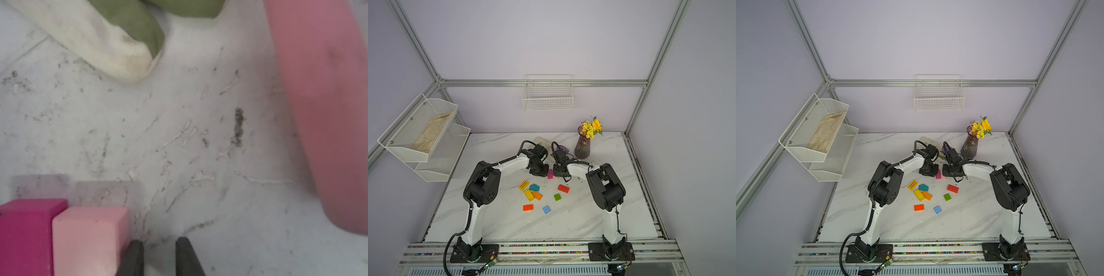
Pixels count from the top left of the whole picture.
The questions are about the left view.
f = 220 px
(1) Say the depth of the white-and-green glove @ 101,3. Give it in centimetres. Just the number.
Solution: 8.6
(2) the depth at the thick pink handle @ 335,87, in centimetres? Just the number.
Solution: 6.9
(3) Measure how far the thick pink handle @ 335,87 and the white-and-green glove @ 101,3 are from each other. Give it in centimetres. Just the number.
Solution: 8.9
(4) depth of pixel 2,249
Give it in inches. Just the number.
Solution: 3.5
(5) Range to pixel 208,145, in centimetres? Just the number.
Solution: 9.9
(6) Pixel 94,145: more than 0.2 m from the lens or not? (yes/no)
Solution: No.
